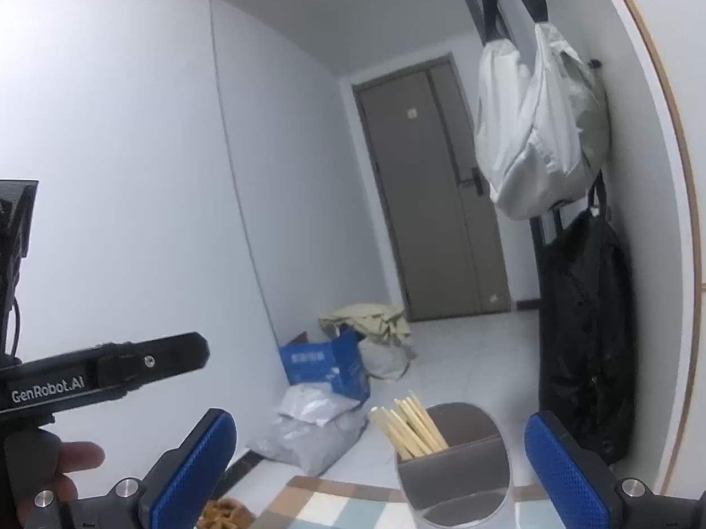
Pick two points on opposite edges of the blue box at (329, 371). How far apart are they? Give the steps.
Real size ≈ 35.8 cm
Edge pixels: (289, 381), (363, 363)
Apparent size = √((363 - 289)² + (381 - 363)²) = 76 px
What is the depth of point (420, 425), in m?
0.34
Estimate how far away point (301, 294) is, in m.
1.78
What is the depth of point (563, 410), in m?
0.48
